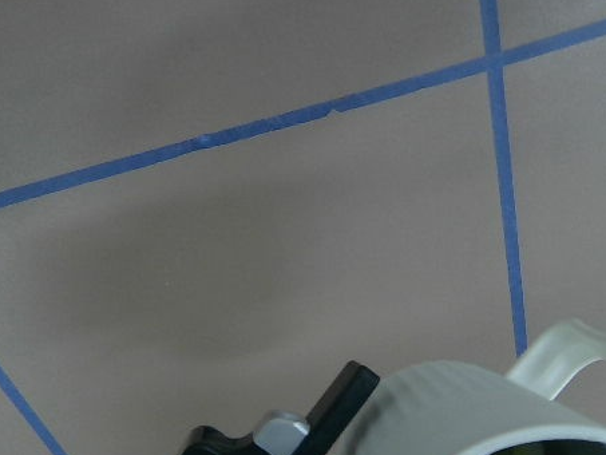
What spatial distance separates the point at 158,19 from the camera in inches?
13.75

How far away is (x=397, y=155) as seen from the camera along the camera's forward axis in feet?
1.337

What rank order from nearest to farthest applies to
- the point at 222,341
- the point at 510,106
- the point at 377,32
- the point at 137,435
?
the point at 377,32 → the point at 510,106 → the point at 222,341 → the point at 137,435

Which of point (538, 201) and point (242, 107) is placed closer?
point (242, 107)

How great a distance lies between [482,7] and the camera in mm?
365

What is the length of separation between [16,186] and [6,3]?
11.0 centimetres

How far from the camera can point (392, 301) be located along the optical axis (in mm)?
470

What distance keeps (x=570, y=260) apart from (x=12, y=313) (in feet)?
1.342

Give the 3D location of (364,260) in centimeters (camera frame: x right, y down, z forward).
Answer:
(4.4, 2.4, 44.8)

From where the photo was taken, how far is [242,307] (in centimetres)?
45.8

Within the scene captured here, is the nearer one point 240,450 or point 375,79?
point 240,450

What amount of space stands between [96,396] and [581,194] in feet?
1.293

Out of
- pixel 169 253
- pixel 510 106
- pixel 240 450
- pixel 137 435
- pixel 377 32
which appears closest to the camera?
pixel 240 450

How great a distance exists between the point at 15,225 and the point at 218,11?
19.1cm

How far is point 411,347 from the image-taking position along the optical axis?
49.6 centimetres

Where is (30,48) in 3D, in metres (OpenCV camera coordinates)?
(-0.151, -0.099, 0.351)

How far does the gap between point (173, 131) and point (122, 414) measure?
0.815ft

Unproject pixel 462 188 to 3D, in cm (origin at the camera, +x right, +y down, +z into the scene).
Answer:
(10.9, -2.7, 42.5)

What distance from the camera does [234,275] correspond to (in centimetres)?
44.3

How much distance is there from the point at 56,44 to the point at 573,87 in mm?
313

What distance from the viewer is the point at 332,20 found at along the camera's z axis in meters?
0.359

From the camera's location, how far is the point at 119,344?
0.464 meters

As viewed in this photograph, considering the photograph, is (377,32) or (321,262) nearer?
(377,32)
